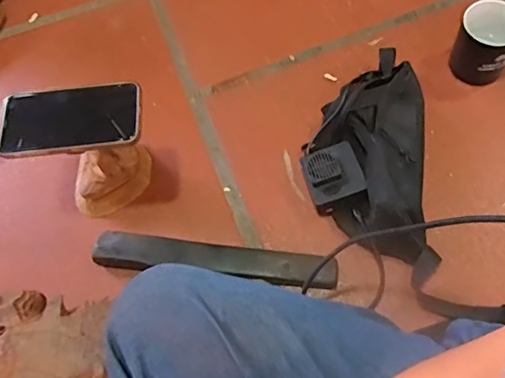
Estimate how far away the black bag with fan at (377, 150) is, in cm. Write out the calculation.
Edges: (393, 49), (416, 283)
Real size ≈ 31.1 cm
Size in pixels = √((416 − 393)² + (283 − 49)²) = 235 px
Focal length ≈ 520 px
Depth = focal length × real size / size in pixels = 520 × 31.1 / 235 = 68.8 cm
